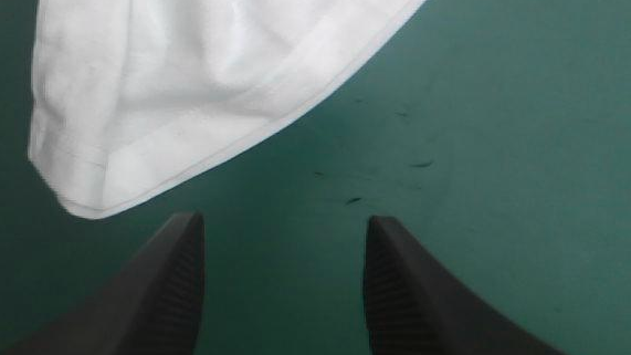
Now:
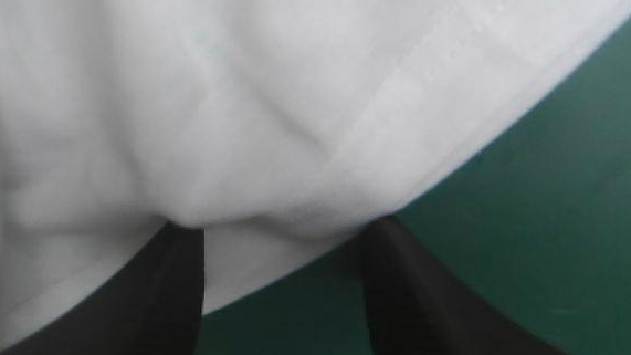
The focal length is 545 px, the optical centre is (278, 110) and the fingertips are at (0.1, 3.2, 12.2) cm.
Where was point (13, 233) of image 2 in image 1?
[121, 103]
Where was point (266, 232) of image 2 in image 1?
[255, 110]
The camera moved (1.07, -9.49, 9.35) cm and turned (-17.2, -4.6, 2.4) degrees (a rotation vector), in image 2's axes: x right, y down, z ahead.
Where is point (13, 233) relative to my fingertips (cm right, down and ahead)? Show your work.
Match in image 1: (121, 103)
Lens distortion: small
With the camera's turn undone = (121, 103) rotated by (17.2, 4.6, -2.4) degrees = (158, -59)
Parallax in y = -59 - 233 = -292 px
Pixels from centre = -59 - 110 = -169 px
Depth = (focal length * move down - pixels from centre * move ahead) / parallax = (545 * (-9.49) - (-169) * 9.35) / (-292) = (-5172.05 - (-1580.15)) / (-292) = -3591.9 / (-292) = 12.3 cm
Right of the camera = (x - centre x) * depth / focal length = (13 - 278) * 12.3 / 545 = -6.0 cm
Down from the camera = (y - centre y) * depth / focal length = (233 - 110) * 12.3 / 545 = 2.8 cm
Offset = (right, down, depth) - fingertips = (-6.0, 2.8, 12.3) - (0.1, 3.2, 12.2) = (-6.1, -0.4, 0.1) cm
Between the fingers? no
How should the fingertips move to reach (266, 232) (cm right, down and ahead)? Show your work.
Match in image 1: (255, 110)
Lens distortion: small
With the camera's turn undone = (255, 110) rotated by (17.2, 4.6, -2.4) degrees = (296, -59)
Parallax in y = -59 - 232 = -291 px
Pixels from centre = -59 - 110 = -169 px
Depth = (focal length * move down - pixels from centre * move ahead) / parallax = (545 * (-9.49) - (-169) * 9.35) / (-291) = (-5172.05 - (-1580.15)) / (-291) = -3591.9 / (-291) = 12.3 cm
Right of the camera = (x - centre x) * depth / focal length = (266 - 278) * 12.3 / 545 = -0.3 cm
Down from the camera = (y - centre y) * depth / focal length = (232 - 110) * 12.3 / 545 = 2.8 cm
Offset = (right, down, depth) - fingertips = (-0.3, 2.8, 12.3) - (0.1, 3.2, 12.2) = (-0.4, -0.4, 0.1) cm
Between the fingers? yes
